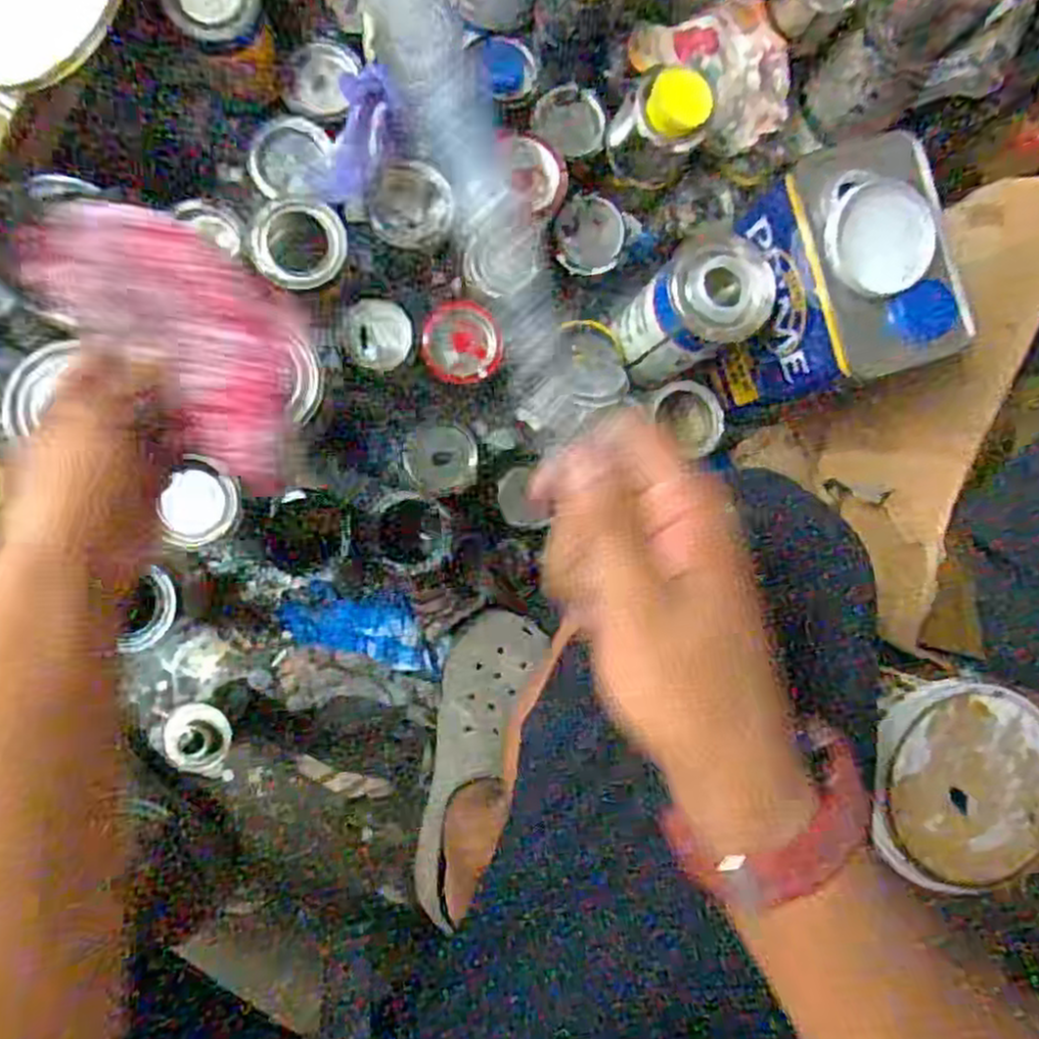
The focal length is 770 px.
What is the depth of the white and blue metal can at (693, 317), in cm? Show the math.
Opposite edges: (617, 343), (769, 262)
True size ≈ 14.6 cm
Size in the image = √((769 − 617)² + (343 − 262)²) = 172 px
Depth = focal length × true size ÷ size in the image = 770 × 14.6 ÷ 172 = 65.4 cm
